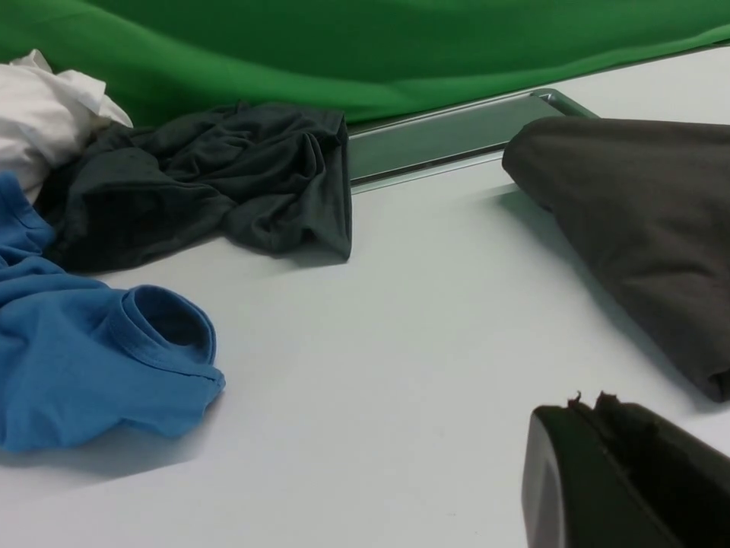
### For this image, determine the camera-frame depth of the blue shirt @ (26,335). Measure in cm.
35.3 cm

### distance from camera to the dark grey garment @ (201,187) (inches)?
19.7 in

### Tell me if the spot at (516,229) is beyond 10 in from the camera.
yep

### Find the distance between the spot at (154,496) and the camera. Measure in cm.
31.8 cm

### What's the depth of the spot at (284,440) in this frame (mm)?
337 mm

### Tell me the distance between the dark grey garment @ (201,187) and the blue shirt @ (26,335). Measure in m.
0.186 m

